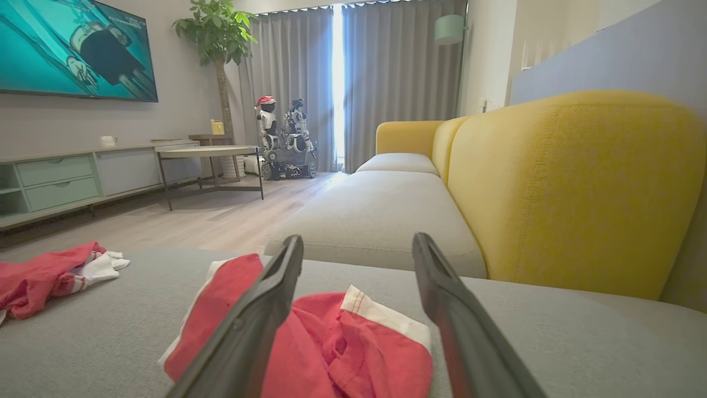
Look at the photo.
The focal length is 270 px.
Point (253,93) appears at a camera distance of 382.2 centimetres.
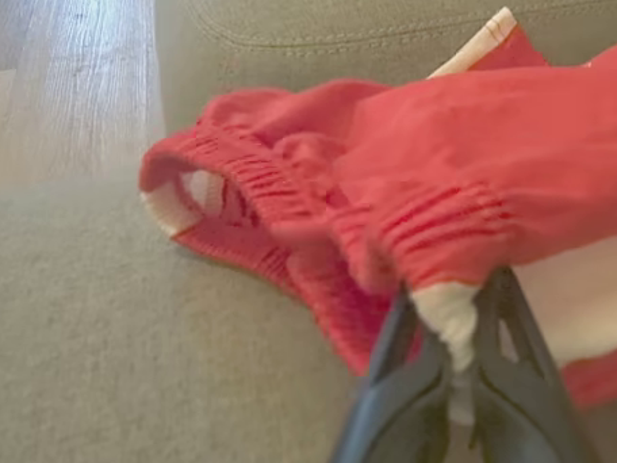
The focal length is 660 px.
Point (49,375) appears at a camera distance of 20.2 centimetres.
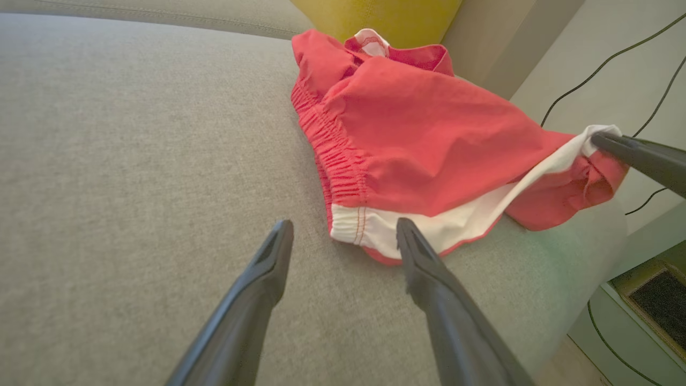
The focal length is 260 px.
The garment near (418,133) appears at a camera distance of 18.5 centimetres.
